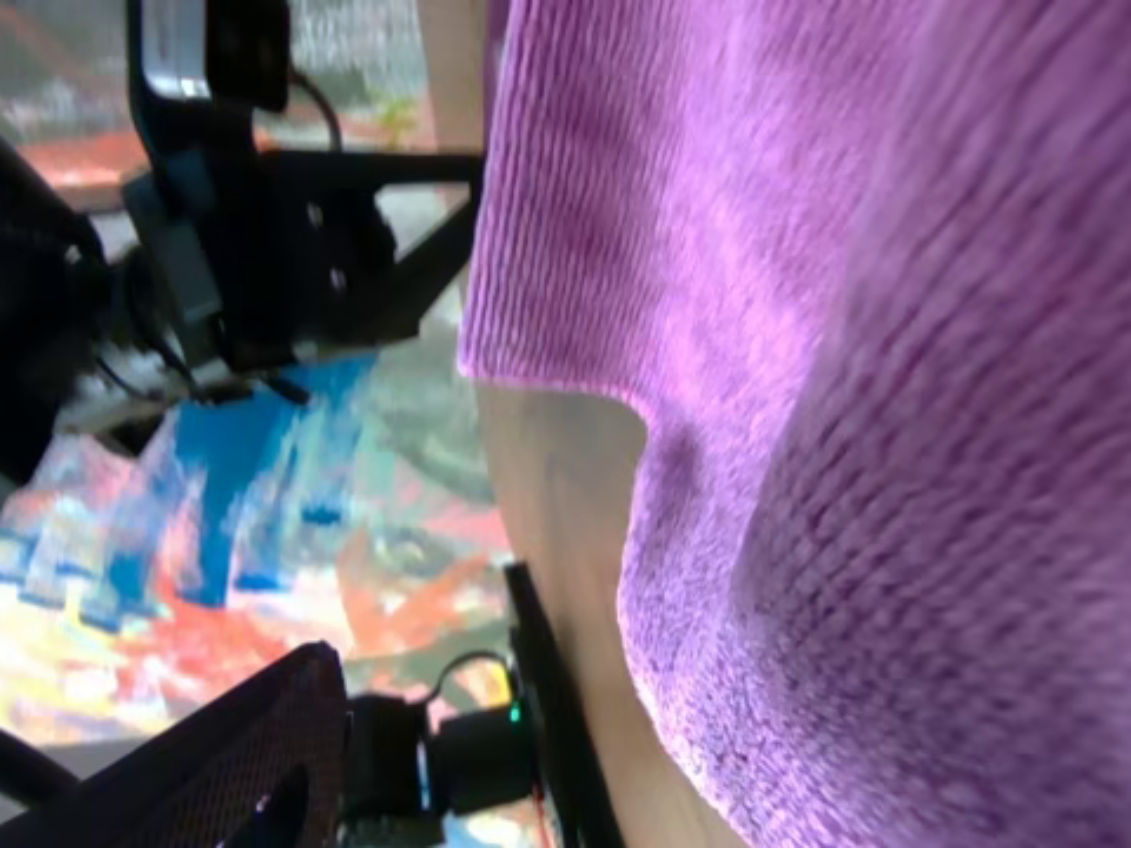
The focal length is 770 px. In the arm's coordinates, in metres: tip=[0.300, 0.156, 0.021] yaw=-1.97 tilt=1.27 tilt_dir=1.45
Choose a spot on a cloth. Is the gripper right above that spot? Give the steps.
Cloth: at (743, 220)
Going straight down, the gripper lands at: (868, 626)
Gap right in the picture ≈ -0.051 m
Gap up in the picture ≈ 0.036 m
Picture right, in the arm's axes = (cos(yaw), sin(yaw)) = (cos(-1.97), sin(-1.97)) = (-0.389, -0.921)
Picture up, in the arm's axes = (-sin(yaw), cos(yaw)) = (0.921, -0.389)
Move = gap right × picture right + gap up × picture up = -0.051 × (-0.389, -0.921) + 0.036 × (0.921, -0.389) = (0.053, 0.033) m
Target = tip + move = (0.300, 0.156) + (0.053, 0.033) = (0.353, 0.189) m
Distance to move = √(0.053² + 0.033²) = 0.062 m
Lined up (within 0.02 m)? 0.062 ≥ 0.02, so no
